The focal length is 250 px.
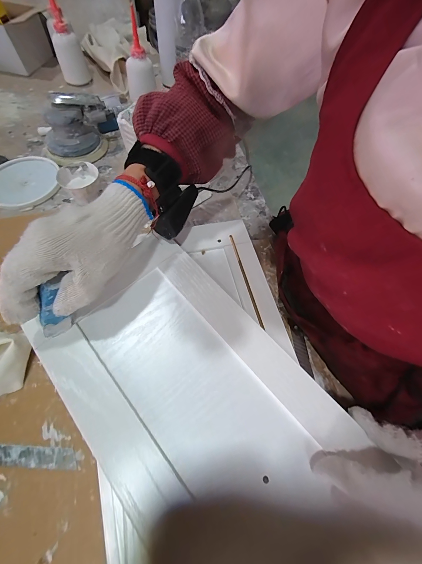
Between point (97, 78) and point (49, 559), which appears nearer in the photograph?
point (49, 559)

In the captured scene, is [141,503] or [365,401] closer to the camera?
[141,503]

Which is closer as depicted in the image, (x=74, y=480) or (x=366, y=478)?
(x=366, y=478)

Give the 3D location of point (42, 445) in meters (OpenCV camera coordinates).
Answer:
(-0.175, 0.165, 0.273)

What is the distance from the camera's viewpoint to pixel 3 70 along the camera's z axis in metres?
0.594

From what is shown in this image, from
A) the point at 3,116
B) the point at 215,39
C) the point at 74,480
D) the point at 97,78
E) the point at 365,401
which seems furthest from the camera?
the point at 97,78

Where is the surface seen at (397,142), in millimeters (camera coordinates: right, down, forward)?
(93, -71, 123)

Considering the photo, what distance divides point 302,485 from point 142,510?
12.4 cm

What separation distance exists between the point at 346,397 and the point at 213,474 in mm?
195

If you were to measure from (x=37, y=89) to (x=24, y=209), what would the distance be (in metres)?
0.403

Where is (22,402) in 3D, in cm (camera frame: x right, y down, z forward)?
(-20.8, 12.9, 28.7)

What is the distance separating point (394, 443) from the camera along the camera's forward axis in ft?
0.706

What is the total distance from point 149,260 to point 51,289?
4.28 inches

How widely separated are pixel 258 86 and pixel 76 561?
1.469 feet

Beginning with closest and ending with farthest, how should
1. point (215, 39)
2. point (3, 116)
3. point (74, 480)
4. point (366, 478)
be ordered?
point (366, 478), point (215, 39), point (74, 480), point (3, 116)

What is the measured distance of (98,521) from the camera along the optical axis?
25.0 centimetres

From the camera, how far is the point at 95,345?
25.2 centimetres

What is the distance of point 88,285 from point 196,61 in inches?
9.27

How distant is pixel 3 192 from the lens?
16.18 inches

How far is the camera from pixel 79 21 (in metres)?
0.792

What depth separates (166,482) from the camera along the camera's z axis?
20.5cm

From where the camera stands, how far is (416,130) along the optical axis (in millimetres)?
120

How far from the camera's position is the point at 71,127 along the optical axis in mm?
424
